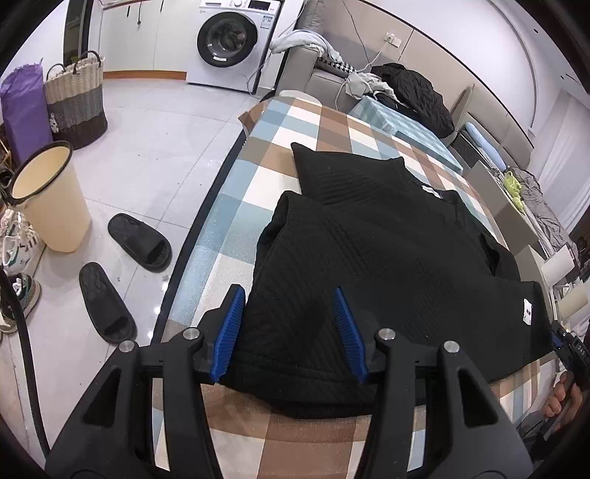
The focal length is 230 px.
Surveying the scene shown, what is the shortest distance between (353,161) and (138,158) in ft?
3.515

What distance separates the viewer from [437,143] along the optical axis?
1.235m

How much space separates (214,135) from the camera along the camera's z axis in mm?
1196

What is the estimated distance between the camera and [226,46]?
128.1 cm

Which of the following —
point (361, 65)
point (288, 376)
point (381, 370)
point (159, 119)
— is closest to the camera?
point (381, 370)

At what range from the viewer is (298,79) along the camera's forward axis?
4.491ft

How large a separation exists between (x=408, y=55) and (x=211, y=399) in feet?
8.942

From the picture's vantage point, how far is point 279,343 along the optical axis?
0.404 ft

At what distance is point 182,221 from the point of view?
79.0cm

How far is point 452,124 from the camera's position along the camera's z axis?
145.4 centimetres

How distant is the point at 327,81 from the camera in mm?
1366

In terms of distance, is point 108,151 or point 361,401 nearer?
point 361,401

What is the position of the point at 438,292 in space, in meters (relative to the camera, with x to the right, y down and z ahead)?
(0.165, 0.064, 0.206)

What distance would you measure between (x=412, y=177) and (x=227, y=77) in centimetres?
178.1

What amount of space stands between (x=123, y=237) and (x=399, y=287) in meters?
0.816

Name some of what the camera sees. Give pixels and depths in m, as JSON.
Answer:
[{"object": "checked cloth", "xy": [295, 122], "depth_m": 0.415}]

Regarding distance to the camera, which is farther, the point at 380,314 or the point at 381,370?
the point at 380,314

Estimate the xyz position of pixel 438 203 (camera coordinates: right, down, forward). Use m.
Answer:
(0.290, -0.060, 0.373)
